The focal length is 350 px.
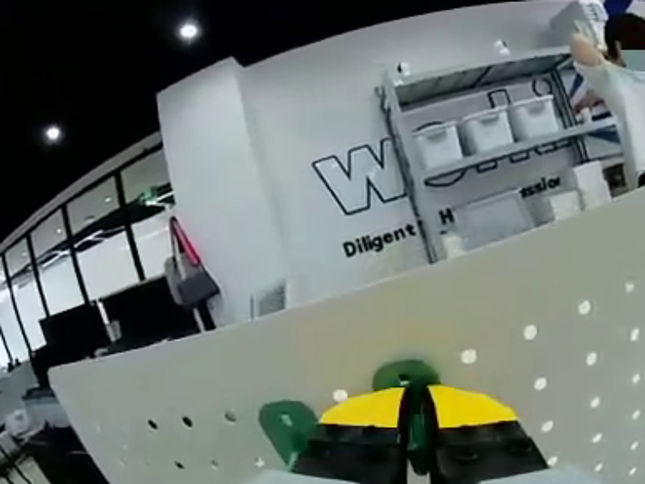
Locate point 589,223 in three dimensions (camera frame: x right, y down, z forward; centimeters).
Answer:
(10.0, -0.6, 10.6)

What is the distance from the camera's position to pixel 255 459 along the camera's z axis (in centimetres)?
13.9

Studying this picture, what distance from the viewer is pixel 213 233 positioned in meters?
2.453

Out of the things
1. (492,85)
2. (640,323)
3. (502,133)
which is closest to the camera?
(640,323)

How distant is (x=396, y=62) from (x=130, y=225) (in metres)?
3.067

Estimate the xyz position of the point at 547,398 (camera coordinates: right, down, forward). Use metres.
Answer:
(0.090, 0.069, 0.115)

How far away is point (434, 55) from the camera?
2.362 meters

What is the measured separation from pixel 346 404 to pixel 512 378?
6.9cm

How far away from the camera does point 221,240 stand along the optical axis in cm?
244.6

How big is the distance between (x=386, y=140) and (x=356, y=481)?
2.577 m

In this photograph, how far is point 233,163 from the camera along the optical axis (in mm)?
2388

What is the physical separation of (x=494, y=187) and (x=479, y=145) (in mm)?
630

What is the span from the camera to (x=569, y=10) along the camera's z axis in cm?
172.6

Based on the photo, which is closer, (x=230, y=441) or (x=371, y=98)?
(x=230, y=441)

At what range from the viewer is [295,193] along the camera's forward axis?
102.50 inches

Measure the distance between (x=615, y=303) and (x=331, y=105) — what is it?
262.9cm

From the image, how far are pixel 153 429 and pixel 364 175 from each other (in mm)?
2471

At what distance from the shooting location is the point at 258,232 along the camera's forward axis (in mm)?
2402

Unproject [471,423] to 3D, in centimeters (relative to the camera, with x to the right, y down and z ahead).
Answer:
(3.6, 4.9, 7.8)

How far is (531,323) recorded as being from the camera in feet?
0.372

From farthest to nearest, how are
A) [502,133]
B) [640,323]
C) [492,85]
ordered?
[492,85] → [502,133] → [640,323]

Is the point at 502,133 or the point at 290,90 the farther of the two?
the point at 290,90
